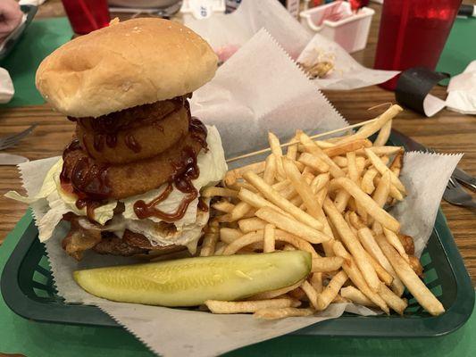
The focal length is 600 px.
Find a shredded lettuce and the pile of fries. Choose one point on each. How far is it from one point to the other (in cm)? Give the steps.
Shredded lettuce: pixel (129, 218), depth ≈ 36.8 cm
Pile of fries: pixel (321, 223), depth ≈ 37.0 cm
Offset across the image ≈ 11.9 cm
Depth offset = 37.0 - 36.8 = 0.2 cm
Total distance = √(offset across the image² + depth offset²) = √(11.9² + 0.2²) = 11.9 cm
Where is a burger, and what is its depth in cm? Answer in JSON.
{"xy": [129, 139], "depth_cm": 35.2}
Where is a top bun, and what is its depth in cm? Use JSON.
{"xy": [125, 68], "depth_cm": 33.5}
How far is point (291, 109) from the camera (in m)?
0.471
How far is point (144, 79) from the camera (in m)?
0.335
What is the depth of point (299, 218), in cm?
36.5
